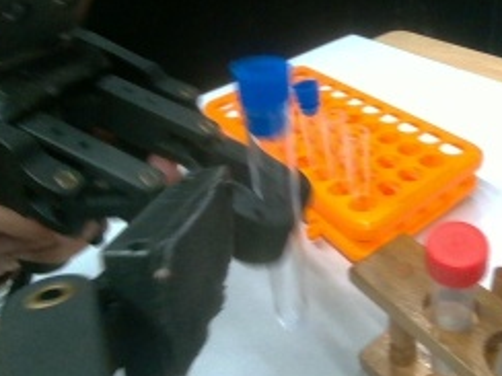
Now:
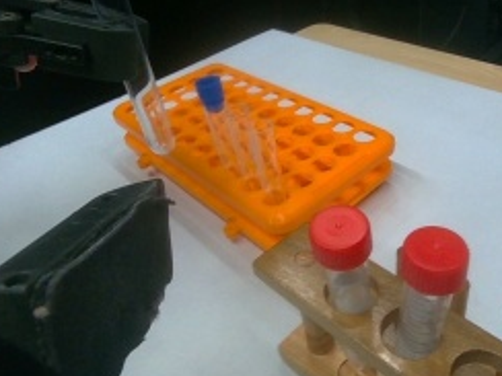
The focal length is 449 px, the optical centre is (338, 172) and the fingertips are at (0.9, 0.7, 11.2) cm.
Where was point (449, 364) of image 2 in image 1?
out of view
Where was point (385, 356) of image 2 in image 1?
out of view
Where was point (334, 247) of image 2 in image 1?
[449, 265]
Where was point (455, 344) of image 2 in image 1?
out of view
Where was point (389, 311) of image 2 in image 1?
[492, 333]
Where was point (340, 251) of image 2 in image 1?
[455, 270]
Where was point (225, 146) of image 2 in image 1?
[312, 149]
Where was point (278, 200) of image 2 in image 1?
[364, 206]
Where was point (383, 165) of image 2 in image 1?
[468, 179]
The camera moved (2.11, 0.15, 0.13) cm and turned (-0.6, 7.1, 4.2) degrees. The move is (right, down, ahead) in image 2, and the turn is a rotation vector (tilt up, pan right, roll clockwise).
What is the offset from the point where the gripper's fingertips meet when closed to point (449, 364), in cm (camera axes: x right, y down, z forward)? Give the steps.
Same point in image 1: out of view, so can't triangulate
Depth ~ 15.6 cm
Right of the camera = (x - centre x) * depth / focal length = (449 - 338) * 15.6 / 449 = 3.9 cm
Down from the camera = (y - centre y) * depth / focal length = (364 - 172) * 15.6 / 449 = 6.7 cm
From the fingertips = (right, down, depth) - fingertips = (3.9, 6.7, 15.6) - (0.9, 0.7, 11.2) = (3.0, 6.0, 4.4) cm
Between the fingers? no
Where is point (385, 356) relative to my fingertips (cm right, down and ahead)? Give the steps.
Same point in image 1: out of view, so can't triangulate
Depth ~ 16.0 cm
Right of the camera = (x - centre x) * depth / focal length = (385 - 338) * 16.0 / 449 = 1.7 cm
Down from the camera = (y - centre y) * depth / focal length = (356 - 172) * 16.0 / 449 = 6.6 cm
From the fingertips = (right, down, depth) - fingertips = (1.7, 6.6, 16.0) - (0.9, 0.7, 11.2) = (0.8, 5.9, 4.8) cm
Between the fingers? no
